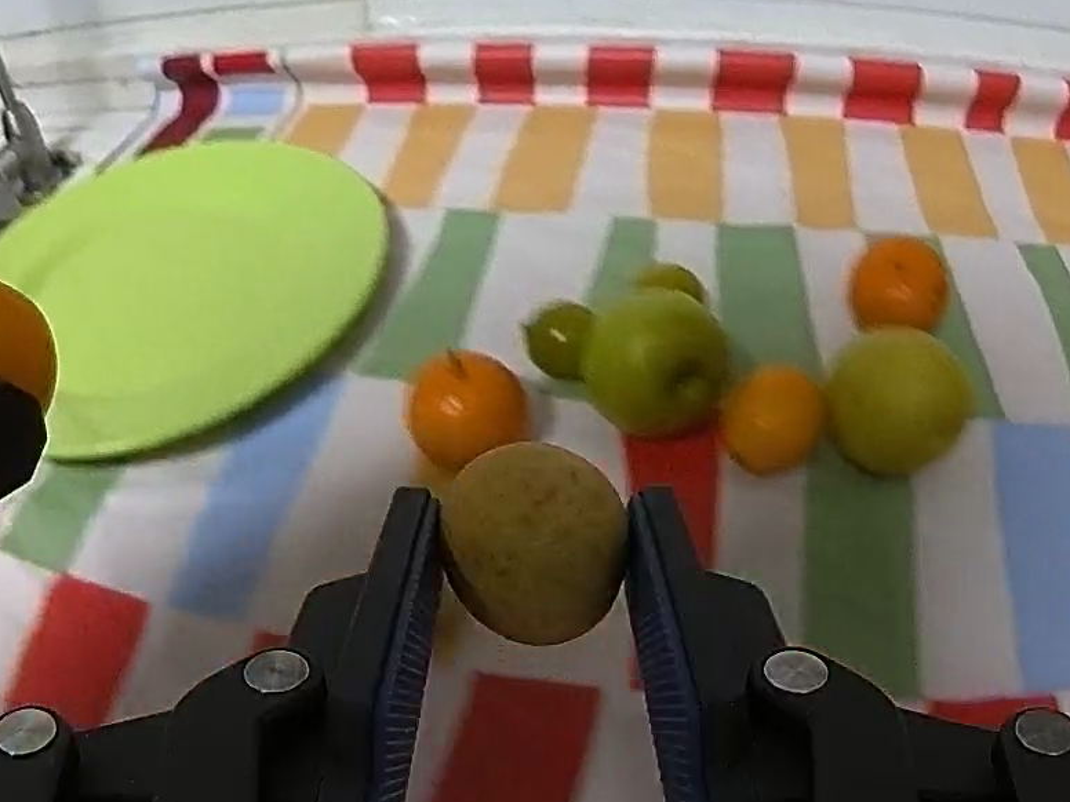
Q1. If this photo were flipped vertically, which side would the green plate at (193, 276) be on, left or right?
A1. Left.

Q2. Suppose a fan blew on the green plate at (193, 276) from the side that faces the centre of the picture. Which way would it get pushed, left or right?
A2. Left.

